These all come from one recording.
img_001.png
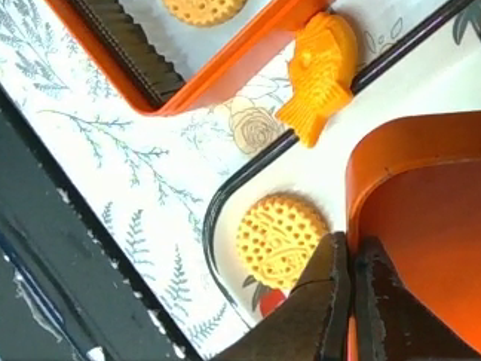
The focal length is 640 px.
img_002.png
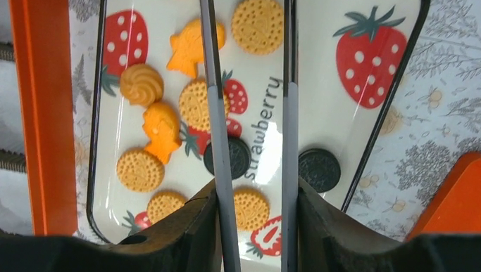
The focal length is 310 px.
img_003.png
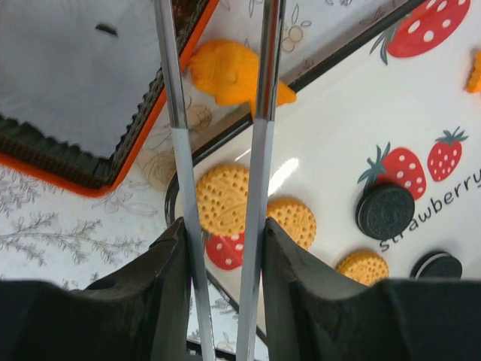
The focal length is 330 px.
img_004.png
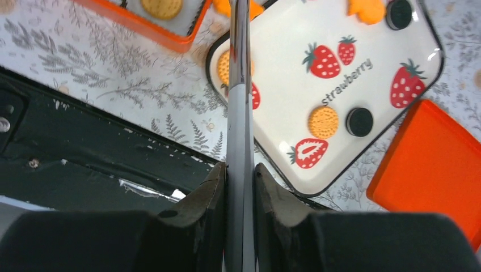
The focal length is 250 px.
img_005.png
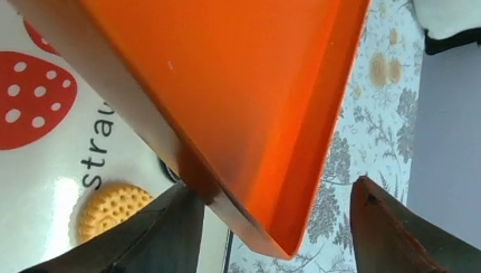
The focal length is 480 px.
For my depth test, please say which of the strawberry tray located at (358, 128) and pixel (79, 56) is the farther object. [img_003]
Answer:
strawberry tray located at (358, 128)
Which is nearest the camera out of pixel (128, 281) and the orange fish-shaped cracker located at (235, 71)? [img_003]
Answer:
pixel (128, 281)
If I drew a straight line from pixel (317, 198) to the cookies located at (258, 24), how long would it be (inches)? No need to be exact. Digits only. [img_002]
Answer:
8
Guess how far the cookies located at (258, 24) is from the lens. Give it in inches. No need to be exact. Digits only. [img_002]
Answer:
10
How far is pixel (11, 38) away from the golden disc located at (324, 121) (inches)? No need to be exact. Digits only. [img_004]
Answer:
15
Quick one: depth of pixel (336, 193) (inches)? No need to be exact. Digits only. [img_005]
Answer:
18
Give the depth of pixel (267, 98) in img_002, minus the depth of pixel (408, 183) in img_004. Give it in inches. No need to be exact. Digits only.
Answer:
-6
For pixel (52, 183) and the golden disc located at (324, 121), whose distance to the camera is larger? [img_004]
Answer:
golden disc located at (324, 121)
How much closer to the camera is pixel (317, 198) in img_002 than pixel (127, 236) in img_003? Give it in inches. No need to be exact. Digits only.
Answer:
4
